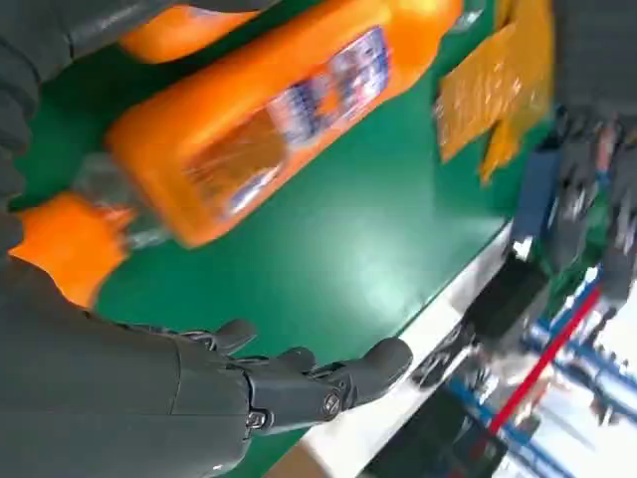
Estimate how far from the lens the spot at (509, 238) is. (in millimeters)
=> About 782 millimeters from the camera.
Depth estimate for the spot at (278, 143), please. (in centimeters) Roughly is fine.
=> I'd say 25 centimeters.
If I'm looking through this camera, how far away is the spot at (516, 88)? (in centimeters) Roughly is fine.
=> I'd estimate 52 centimeters.
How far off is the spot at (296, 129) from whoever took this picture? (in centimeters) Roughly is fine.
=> Close to 25 centimeters.
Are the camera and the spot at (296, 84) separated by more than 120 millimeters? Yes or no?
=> yes
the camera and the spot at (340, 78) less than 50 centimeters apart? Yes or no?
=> yes
